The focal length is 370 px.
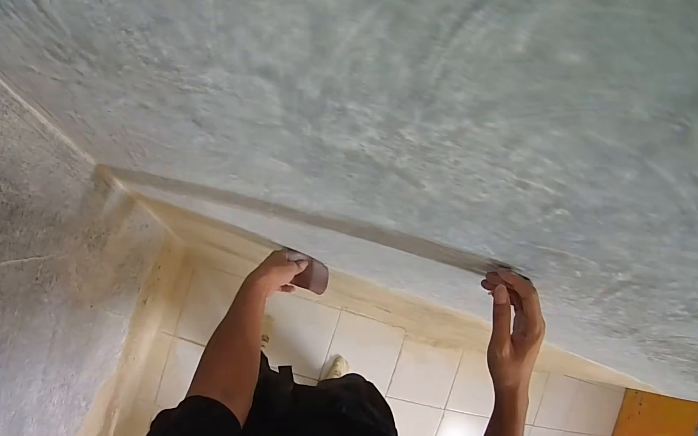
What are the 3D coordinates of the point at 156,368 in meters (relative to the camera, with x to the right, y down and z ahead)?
(-0.742, 0.574, 1.225)

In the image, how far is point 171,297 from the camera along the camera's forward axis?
1251 millimetres

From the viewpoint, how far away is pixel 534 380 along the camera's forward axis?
5.031ft

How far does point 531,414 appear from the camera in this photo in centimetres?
159.2

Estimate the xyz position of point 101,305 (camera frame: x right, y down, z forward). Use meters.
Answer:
(-0.553, 0.184, 0.689)

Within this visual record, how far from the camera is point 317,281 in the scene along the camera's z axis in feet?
2.331

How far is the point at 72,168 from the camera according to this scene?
0.430 m

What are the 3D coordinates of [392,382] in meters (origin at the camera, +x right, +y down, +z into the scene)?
(0.204, 0.690, 1.480)

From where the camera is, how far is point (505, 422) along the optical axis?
0.354 metres

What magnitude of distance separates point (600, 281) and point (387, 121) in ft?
0.853

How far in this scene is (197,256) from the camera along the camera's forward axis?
1.344 metres

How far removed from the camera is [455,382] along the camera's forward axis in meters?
1.500

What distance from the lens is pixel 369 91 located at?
18.0cm
